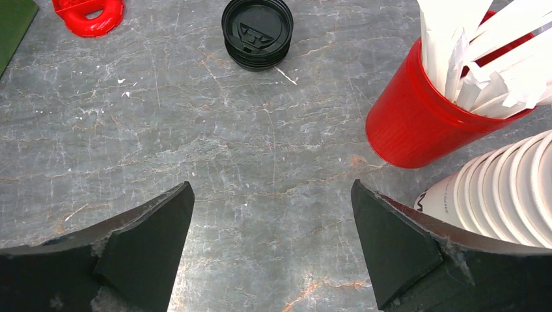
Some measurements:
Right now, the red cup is 0.181 m from the gripper tips.
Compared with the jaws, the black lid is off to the left.
